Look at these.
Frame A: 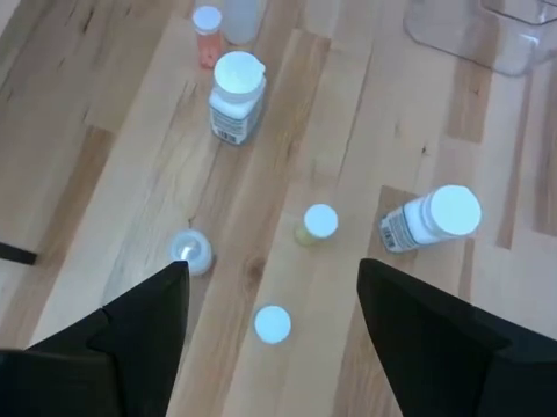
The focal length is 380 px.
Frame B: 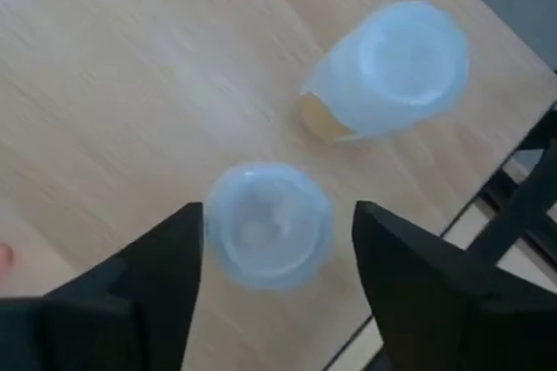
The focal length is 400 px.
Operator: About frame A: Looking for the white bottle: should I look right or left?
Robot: Right
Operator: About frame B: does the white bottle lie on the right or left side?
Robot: Right
